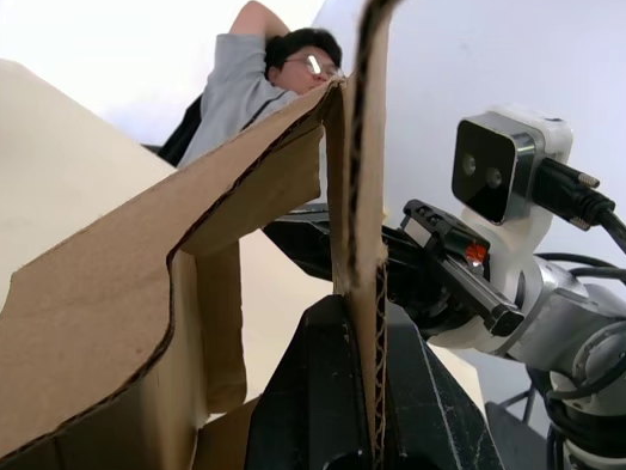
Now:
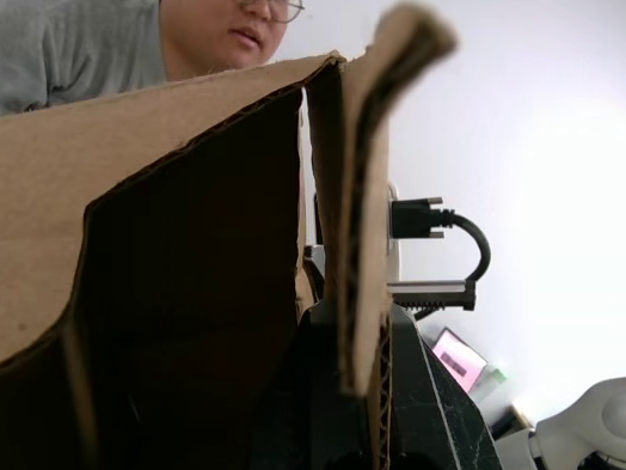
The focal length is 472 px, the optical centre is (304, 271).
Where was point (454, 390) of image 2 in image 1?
on the gripper
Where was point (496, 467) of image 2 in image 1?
on the gripper
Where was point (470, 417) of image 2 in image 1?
on the gripper
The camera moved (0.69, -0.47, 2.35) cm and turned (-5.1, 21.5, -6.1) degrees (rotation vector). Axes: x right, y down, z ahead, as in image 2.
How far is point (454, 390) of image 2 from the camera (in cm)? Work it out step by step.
Same point in image 1: it moves with the camera, so can't triangulate
Depth ≈ 6.9 cm
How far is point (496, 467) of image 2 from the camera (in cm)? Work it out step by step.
Same point in image 1: it moves with the camera, so can't triangulate
Depth ≈ 6.0 cm
